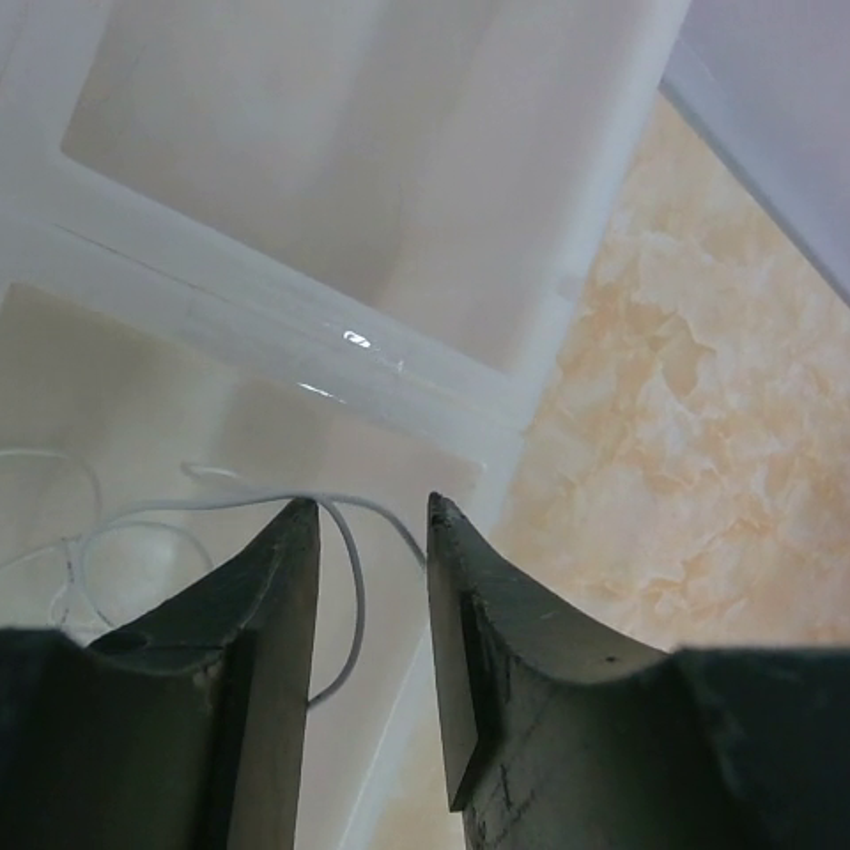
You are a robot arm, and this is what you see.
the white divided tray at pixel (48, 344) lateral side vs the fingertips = left
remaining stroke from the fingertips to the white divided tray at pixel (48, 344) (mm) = 50
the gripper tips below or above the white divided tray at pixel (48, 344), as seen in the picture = below
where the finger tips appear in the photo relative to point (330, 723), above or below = above
